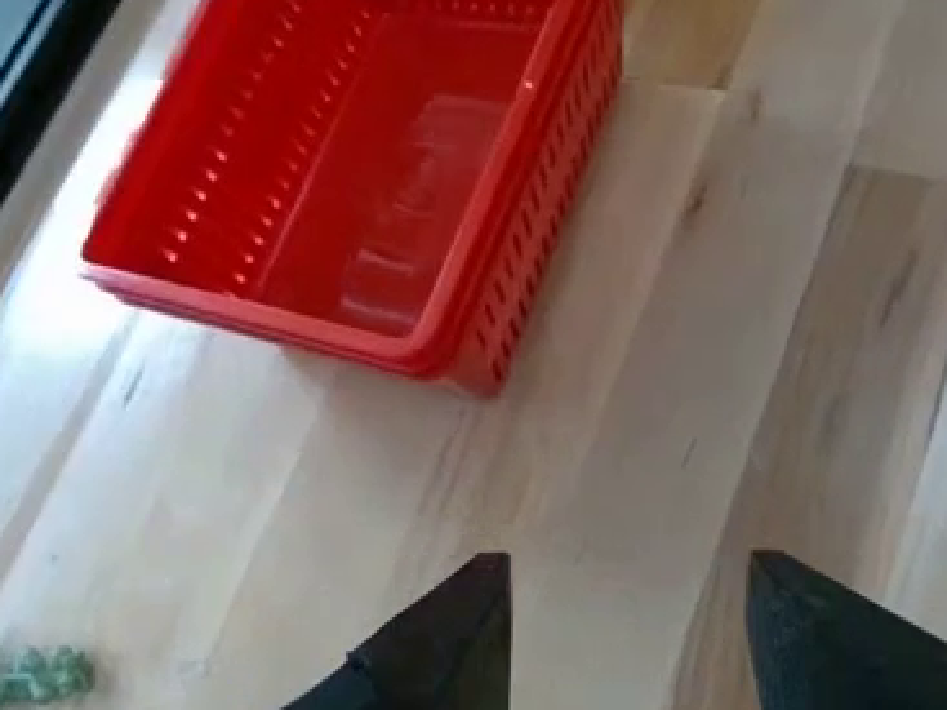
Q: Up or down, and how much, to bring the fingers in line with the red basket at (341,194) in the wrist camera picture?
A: up 1.6 inches
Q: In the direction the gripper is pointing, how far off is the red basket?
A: ~7.7 inches
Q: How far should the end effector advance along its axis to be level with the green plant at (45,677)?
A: ~4.8 inches
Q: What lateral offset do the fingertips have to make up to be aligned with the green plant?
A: left 6.8 inches
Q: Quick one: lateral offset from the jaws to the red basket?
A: left 3.4 inches
